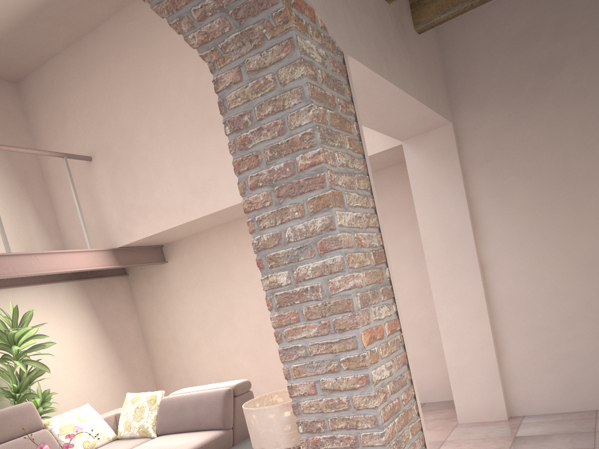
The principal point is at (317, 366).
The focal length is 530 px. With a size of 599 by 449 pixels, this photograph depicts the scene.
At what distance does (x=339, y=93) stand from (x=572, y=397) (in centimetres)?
284

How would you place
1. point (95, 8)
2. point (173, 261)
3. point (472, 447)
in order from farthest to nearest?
1. point (173, 261)
2. point (95, 8)
3. point (472, 447)

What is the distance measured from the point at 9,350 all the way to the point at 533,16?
4815 millimetres

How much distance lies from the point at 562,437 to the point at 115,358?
16.4 ft

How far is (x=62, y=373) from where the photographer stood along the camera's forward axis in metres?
5.75

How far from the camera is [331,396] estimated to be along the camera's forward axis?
7.08 ft

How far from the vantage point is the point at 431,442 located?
13.1 feet

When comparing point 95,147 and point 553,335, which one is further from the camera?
point 95,147

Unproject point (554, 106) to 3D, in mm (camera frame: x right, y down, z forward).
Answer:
(1587, -1735, 3545)

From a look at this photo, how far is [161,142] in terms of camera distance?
16.8 feet

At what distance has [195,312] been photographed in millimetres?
6289

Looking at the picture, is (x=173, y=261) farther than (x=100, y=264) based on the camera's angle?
Yes

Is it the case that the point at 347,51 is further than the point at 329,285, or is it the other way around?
the point at 347,51

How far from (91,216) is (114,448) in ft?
9.05

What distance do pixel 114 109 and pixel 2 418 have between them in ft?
10.5

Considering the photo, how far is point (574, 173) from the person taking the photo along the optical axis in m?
3.58

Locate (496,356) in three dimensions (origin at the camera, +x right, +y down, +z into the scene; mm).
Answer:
(1372, -75, 4054)

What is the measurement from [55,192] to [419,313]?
14.0 feet

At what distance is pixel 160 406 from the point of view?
4692mm

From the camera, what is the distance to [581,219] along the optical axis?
3.62m

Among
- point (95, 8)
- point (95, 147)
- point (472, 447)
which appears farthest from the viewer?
point (95, 147)

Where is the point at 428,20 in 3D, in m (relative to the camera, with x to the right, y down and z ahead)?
(0.67, -2.08, 3.20)

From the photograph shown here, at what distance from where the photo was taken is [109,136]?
540 centimetres
